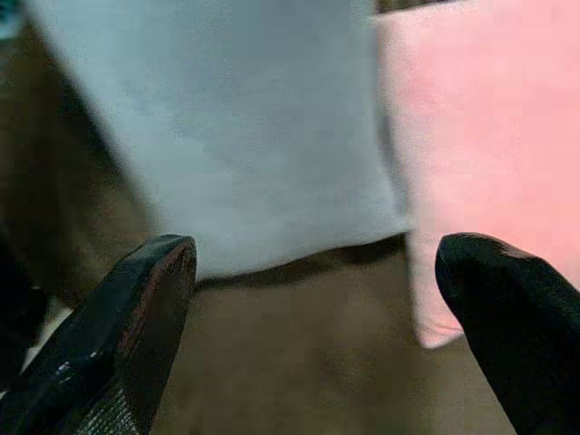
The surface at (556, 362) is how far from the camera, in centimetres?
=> 6.2cm
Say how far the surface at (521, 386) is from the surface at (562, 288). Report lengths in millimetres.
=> 21mm
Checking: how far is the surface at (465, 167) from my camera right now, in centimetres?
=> 33.2cm
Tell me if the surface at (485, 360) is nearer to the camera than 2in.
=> no
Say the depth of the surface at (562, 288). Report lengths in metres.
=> 0.066m
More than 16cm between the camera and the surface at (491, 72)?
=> yes
